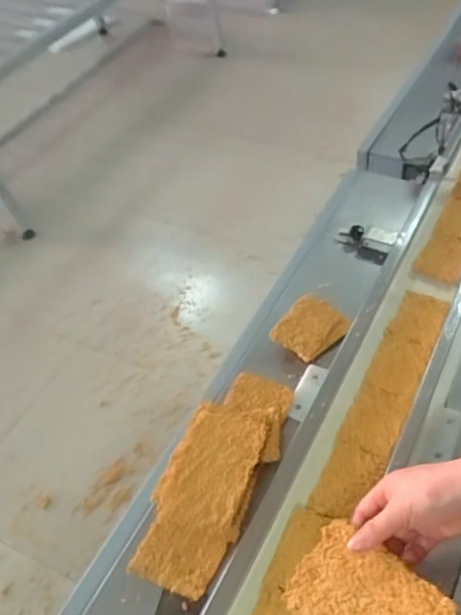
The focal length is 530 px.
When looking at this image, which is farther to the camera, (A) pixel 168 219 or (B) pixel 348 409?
(A) pixel 168 219

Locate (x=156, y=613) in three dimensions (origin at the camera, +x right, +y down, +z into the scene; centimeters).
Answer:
(-7.4, 31.1, 53.1)

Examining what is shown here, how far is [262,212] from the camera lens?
194.8cm

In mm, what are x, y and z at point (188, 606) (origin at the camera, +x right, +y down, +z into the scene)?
(-43, 307, 530)

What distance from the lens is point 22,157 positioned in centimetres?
197.2

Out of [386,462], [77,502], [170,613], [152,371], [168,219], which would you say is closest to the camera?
[170,613]

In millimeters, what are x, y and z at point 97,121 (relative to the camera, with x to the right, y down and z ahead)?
(-438, -624, 2001)

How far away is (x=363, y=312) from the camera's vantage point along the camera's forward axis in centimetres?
71.0

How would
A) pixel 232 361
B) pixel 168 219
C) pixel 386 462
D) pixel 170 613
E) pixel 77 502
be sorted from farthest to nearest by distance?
pixel 168 219
pixel 77 502
pixel 232 361
pixel 386 462
pixel 170 613

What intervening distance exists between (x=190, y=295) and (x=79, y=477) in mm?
643

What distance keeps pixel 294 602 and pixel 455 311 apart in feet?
1.426

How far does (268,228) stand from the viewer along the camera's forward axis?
1.937 meters

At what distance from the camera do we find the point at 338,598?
431 millimetres

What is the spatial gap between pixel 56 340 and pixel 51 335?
0.085ft

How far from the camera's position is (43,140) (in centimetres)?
197.2

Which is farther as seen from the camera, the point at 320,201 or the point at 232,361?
the point at 320,201

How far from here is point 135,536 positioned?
58.8cm

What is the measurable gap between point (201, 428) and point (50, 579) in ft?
2.952

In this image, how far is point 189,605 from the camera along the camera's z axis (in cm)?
53.1

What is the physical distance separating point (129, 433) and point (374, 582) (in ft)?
3.734

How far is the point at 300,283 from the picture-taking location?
2.561 feet

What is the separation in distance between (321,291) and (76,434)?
977 millimetres

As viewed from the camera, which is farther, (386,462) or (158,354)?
(158,354)
